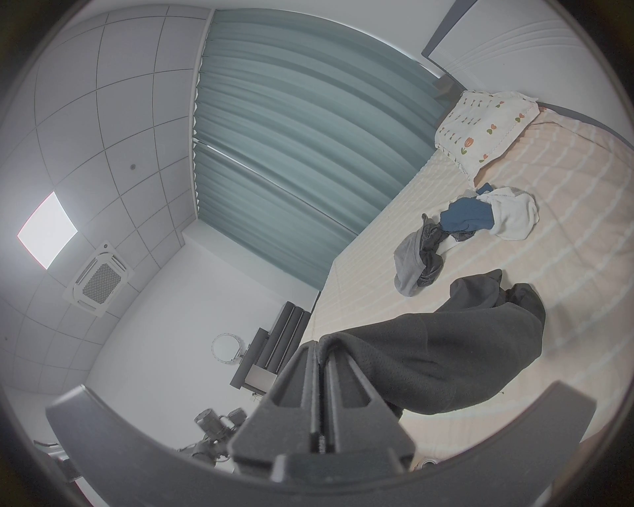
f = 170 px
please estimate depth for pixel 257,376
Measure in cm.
219.3
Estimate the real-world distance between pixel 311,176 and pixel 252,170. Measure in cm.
77.3
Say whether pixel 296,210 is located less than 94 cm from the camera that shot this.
nope
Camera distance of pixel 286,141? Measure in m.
1.498
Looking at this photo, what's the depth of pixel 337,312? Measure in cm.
108.9
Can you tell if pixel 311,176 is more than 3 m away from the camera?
nope
